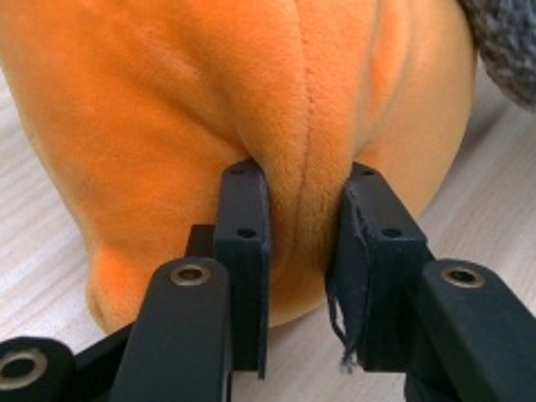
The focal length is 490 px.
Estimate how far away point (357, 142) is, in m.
0.094
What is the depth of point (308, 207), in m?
0.091
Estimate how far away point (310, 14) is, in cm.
8.2
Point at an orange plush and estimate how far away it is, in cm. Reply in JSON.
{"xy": [218, 37], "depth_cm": 8.2}
